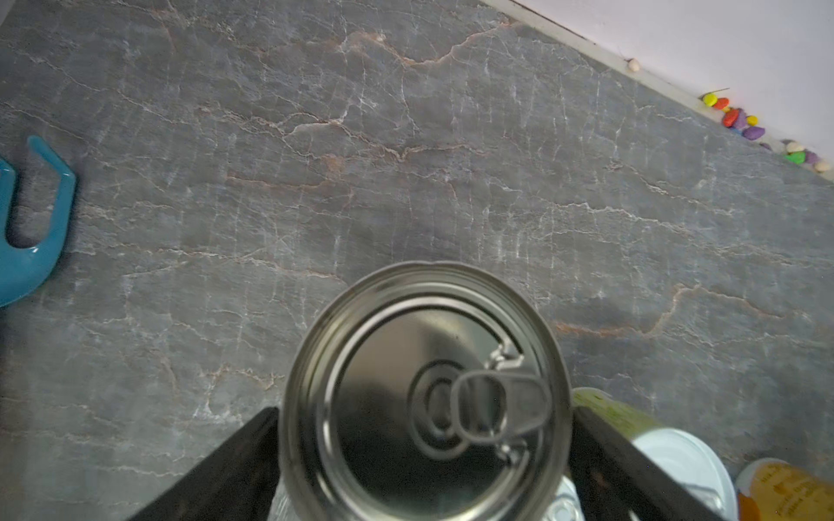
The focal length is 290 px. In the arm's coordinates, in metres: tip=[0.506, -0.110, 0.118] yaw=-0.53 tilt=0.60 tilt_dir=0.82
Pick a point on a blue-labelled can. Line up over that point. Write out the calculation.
Blue-labelled can: pixel (424, 397)
Spot straight below the gripper: (421, 422)
Offset right in the picture ≈ -0.001 m
Offset up in the picture ≈ 0.009 m
Picture right, in the arm's axes = (cos(yaw), sin(yaw)) = (cos(-0.53), sin(-0.53)) = (0.863, -0.506)
Picture up, in the arm's axes = (-sin(yaw), cos(yaw)) = (0.506, 0.863)
Move = offset right * picture right + offset up * picture up = -0.001 * (0.863, -0.506) + 0.009 * (0.506, 0.863) = (0.004, 0.008) m
New position = tip + move = (0.506, -0.110) + (0.004, 0.008) = (0.510, -0.102) m
Length of the move = sqrt(0.004^2 + 0.008^2) = 0.009 m
Already lined up (within 0.02 m)? 0.009 < 0.02, so yes
